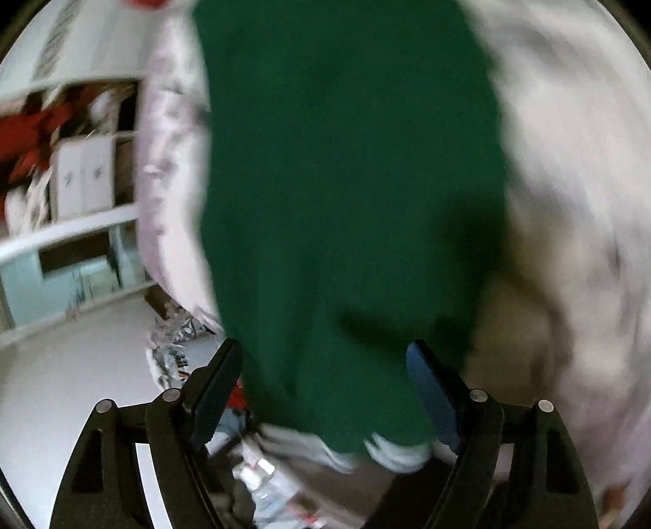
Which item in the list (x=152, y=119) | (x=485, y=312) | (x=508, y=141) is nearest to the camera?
(x=508, y=141)

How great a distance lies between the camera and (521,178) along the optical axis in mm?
90

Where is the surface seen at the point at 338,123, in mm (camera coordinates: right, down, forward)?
(7, -84, 136)

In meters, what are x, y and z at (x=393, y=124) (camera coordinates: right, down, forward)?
(0.035, -0.074, 0.117)

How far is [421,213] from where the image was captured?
12.3 centimetres

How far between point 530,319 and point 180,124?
42.1cm

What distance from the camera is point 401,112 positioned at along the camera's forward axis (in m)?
0.11

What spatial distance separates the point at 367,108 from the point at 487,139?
67mm

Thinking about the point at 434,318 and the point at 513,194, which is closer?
the point at 513,194

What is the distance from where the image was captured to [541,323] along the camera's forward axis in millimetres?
99

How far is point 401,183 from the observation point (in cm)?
12.5

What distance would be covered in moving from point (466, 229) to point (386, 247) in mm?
45

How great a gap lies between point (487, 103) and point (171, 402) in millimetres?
179

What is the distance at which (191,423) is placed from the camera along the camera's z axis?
0.06m

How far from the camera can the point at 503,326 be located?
11.4 cm

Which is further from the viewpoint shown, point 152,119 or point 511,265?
point 152,119

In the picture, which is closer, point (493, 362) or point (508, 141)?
point (508, 141)

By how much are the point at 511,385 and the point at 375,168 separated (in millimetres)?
156

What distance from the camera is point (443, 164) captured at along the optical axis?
0.357 feet

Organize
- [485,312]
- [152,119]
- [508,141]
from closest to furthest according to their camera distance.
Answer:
[508,141] < [485,312] < [152,119]

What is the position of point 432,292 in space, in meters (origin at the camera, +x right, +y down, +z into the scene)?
(0.058, 0.015, 0.130)

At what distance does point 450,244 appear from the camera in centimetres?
11.8

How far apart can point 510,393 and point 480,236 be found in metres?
0.10
